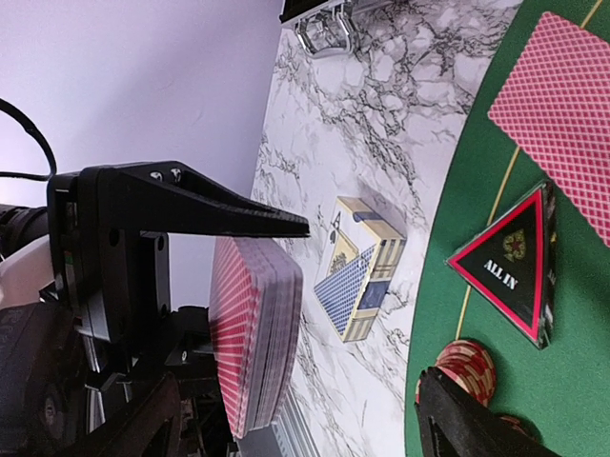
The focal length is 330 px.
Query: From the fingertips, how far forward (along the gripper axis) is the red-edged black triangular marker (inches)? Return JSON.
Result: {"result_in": 1.5}
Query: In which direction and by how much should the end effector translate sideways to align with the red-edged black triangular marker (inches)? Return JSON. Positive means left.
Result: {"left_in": -3.5}
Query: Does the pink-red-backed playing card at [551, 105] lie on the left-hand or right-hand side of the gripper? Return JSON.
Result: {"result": "right"}
